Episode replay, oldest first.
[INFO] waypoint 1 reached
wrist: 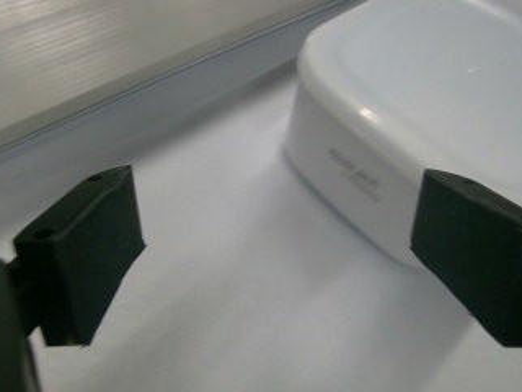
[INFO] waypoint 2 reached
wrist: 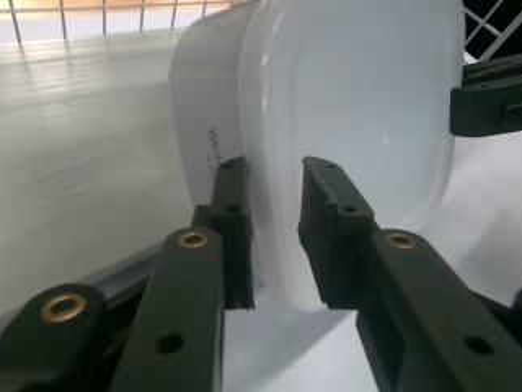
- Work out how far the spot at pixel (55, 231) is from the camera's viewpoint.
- 14.3 centimetres.
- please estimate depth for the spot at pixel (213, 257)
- 7.0 centimetres.
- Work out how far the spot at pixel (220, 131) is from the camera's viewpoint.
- 13.0 centimetres.
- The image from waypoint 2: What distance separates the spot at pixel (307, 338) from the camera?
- 16.8 centimetres.
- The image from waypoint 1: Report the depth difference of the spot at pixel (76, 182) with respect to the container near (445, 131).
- 3.3 centimetres.
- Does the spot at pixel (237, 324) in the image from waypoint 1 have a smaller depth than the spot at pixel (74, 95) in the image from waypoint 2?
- Yes.
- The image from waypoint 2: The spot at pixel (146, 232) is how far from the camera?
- 15.6 centimetres.
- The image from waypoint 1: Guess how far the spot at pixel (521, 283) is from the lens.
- 7.2 centimetres.
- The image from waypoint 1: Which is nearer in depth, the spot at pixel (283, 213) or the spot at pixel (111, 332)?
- The spot at pixel (111, 332).
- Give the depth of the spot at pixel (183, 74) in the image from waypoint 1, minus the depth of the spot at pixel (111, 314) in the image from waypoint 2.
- 15.3 centimetres.
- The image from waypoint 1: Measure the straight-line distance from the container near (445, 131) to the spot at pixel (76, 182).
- 16.3 centimetres.
